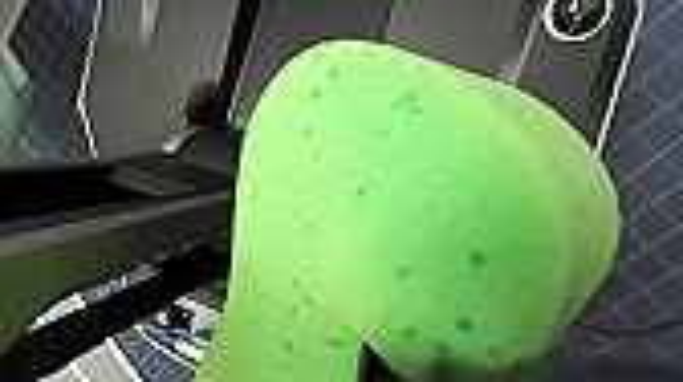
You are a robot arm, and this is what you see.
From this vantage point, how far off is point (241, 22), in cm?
Close to 45.7 cm.
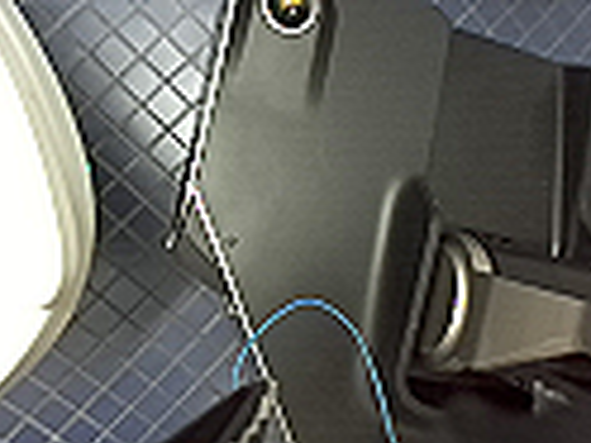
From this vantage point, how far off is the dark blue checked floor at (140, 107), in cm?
Close to 67.5 cm.
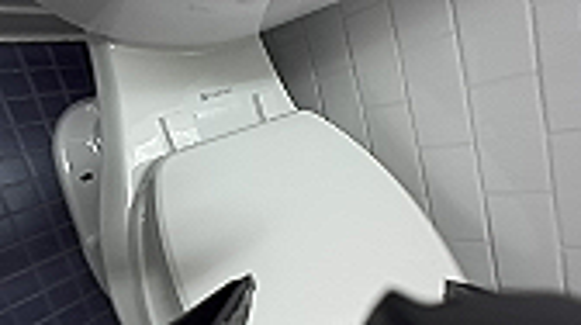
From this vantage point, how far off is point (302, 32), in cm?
Close to 53.2 cm.
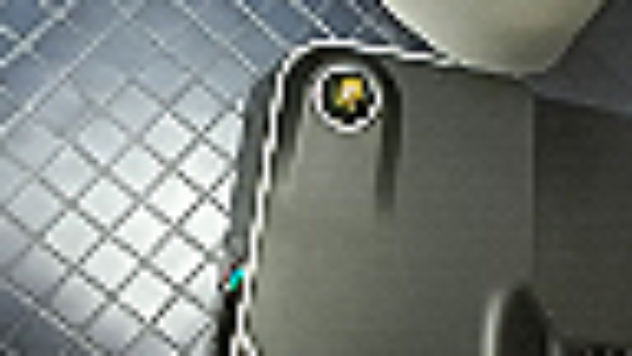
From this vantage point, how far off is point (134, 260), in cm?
Close to 71.1 cm.
